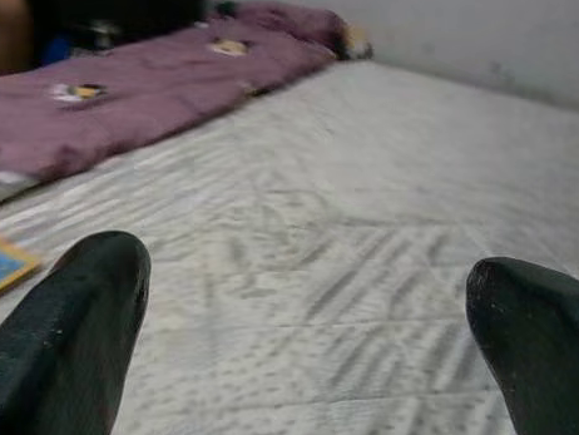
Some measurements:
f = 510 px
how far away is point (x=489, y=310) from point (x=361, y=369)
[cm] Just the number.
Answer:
42.4
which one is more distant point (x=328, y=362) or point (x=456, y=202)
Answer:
point (x=456, y=202)
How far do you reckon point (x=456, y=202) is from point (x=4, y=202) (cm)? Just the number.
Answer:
67.2
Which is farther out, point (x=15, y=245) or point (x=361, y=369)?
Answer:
point (x=15, y=245)
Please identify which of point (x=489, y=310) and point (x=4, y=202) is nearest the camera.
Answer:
point (x=489, y=310)
